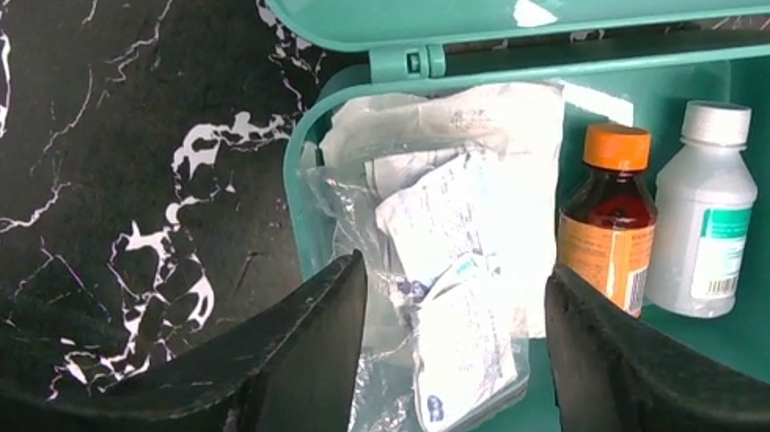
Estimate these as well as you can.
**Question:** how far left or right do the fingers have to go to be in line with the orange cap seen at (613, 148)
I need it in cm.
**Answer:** right: 6.8

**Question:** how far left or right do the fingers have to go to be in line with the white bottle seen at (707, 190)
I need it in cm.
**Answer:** right: 11.3

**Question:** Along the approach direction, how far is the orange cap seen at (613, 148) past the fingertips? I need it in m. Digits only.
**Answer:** 0.109

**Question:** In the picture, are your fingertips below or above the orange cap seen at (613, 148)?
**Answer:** below

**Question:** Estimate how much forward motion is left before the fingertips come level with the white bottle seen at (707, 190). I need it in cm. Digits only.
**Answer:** 10.0

